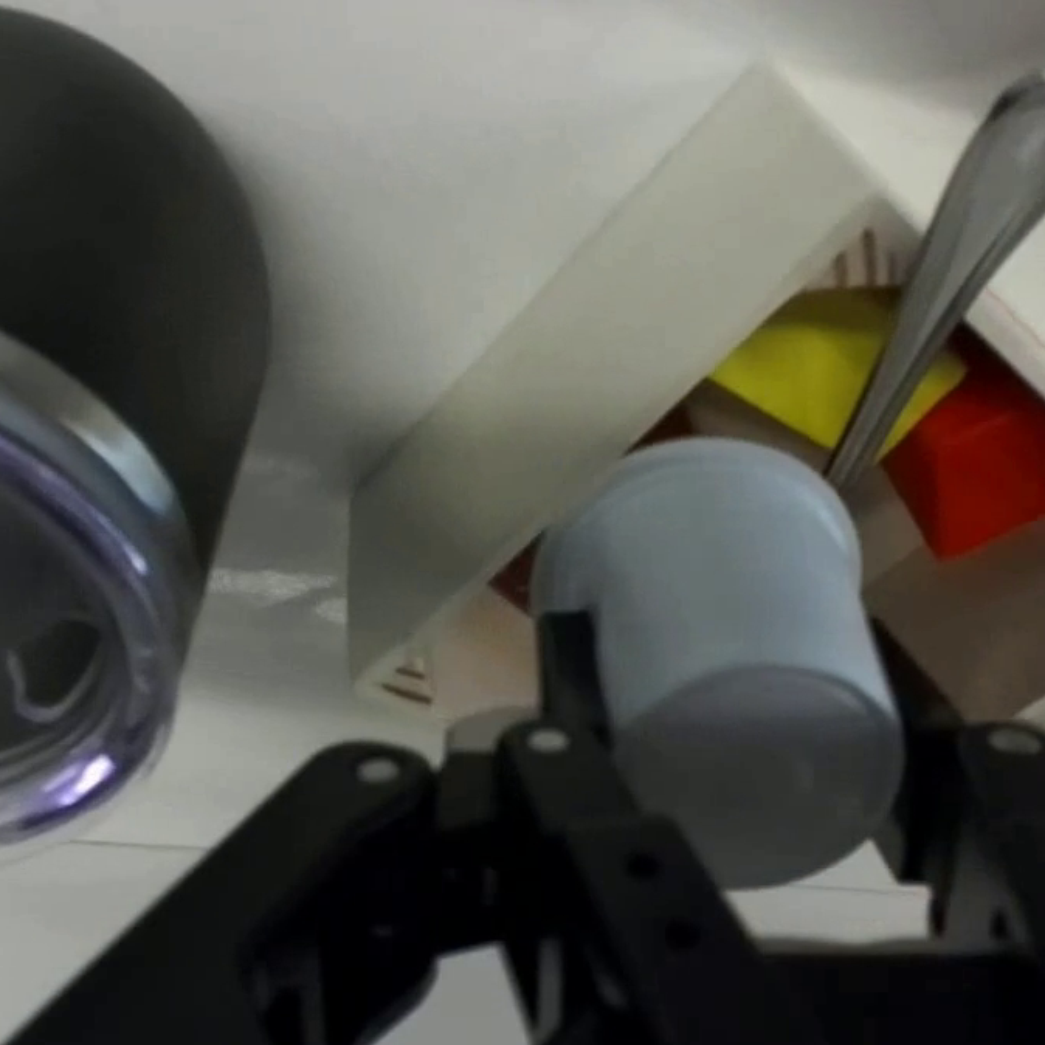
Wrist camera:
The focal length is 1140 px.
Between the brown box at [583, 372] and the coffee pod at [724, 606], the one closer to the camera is the coffee pod.
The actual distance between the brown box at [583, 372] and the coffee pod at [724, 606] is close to eight centimetres.
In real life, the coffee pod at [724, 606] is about seven centimetres long.
